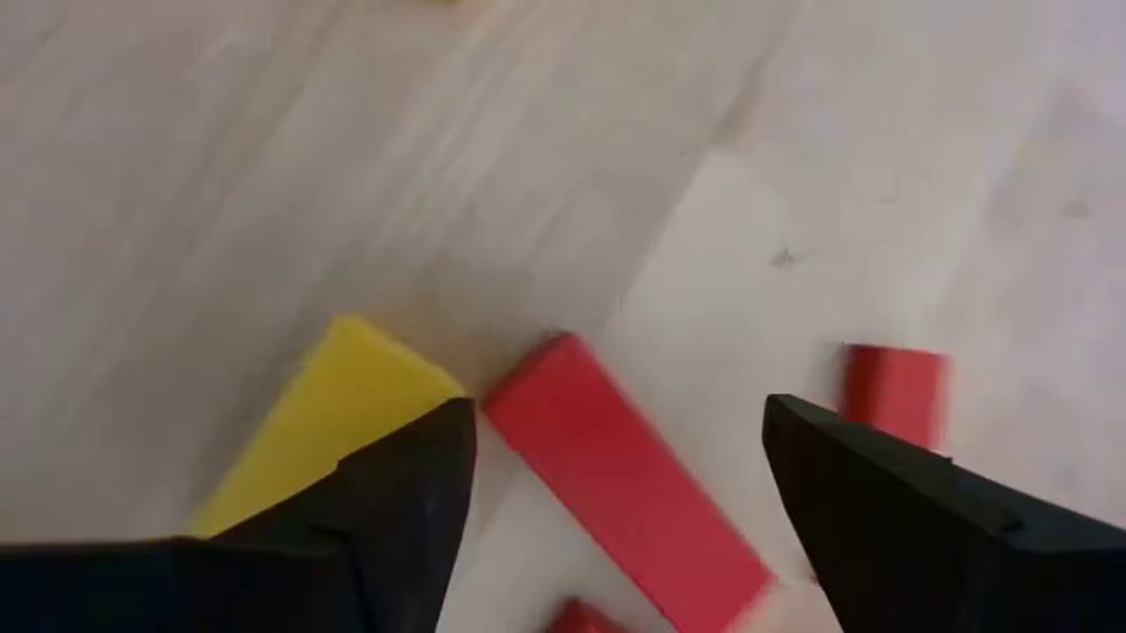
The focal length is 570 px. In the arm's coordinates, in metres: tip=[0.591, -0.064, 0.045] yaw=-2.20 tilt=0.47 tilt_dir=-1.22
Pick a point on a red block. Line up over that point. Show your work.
Red block: at (581, 433)
Spot straight below the gripper: (574, 400)
Error right in the picture ≈ 0.002 m
Error up in the picture ≈ -0.007 m
Picture right, in the arm's axes = (cos(yaw), sin(yaw)) = (cos(-2.20), sin(-2.20)) = (-0.589, -0.808)
Picture up, in the arm's axes = (-sin(yaw), cos(yaw)) = (0.808, -0.589)
Move = error right * picture right + error up * picture up = 0.002 * (-0.589, -0.808) + (-0.007) * (0.808, -0.589) = (-0.007, 0.003) m
Target = tip + move = (0.591, -0.064) + (-0.007, 0.003) = (0.584, -0.061) m
Length of the move = sqrt((-0.007)^2 + 0.003^2) = 0.008 m
Lined up to begin with (within 0.02 m)? 0.008 < 0.02, so yes
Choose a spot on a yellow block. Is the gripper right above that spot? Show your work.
Yellow block: at (370, 385)
Spot straight below the gripper: (574, 400)
Error right in the picture ≈ -0.046 m
Error up in the picture ≈ 0.006 m
Picture right, in the arm's axes = (cos(yaw), sin(yaw)) = (cos(-2.20), sin(-2.20)) = (-0.589, -0.808)
Picture up, in the arm's axes = (-sin(yaw), cos(yaw)) = (0.808, -0.589)
Move = error right * picture right + error up * picture up = -0.046 * (-0.589, -0.808) + 0.006 * (0.808, -0.589) = (0.032, 0.034) m
Target = tip + move = (0.591, -0.064) + (0.032, 0.034) = (0.623, -0.030) m
Length of the move = sqrt(0.032^2 + 0.034^2) = 0.047 m
Lined up (within 0.02 m)? 0.047 >= 0.02, so no
